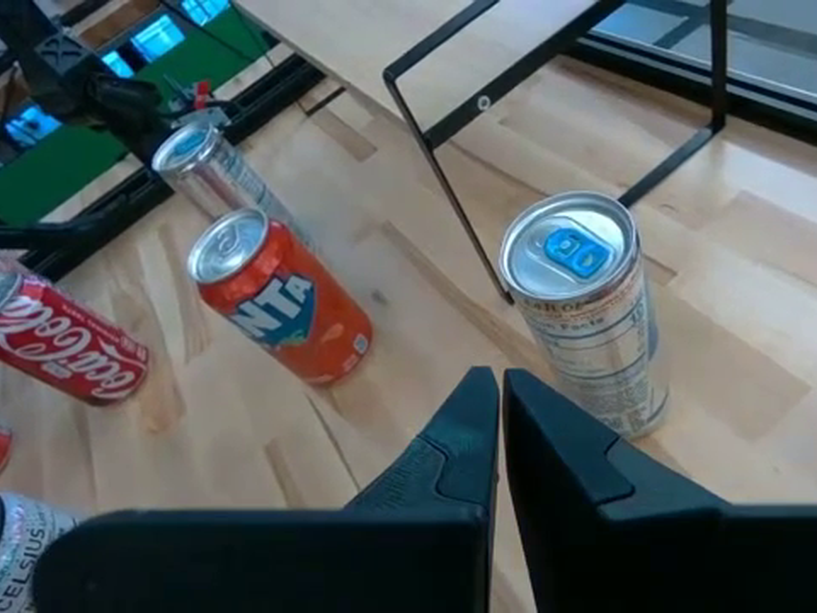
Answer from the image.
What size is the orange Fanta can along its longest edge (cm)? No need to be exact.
13 centimetres.
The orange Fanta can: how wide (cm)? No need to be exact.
6 centimetres.
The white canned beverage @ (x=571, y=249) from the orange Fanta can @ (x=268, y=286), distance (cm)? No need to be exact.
18 centimetres.
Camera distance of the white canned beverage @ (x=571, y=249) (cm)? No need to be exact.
20 centimetres.
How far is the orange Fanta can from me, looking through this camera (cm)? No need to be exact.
31 centimetres.
